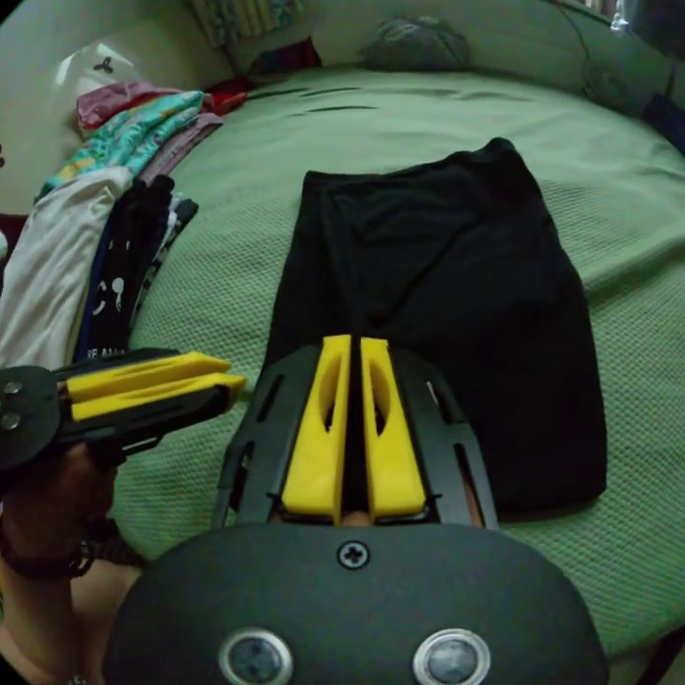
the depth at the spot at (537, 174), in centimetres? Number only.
34
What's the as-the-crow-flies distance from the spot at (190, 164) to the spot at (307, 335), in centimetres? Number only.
76
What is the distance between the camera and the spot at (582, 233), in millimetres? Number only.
279
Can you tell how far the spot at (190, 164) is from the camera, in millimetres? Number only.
651
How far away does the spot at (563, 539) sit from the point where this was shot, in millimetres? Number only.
154
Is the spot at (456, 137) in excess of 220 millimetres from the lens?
yes
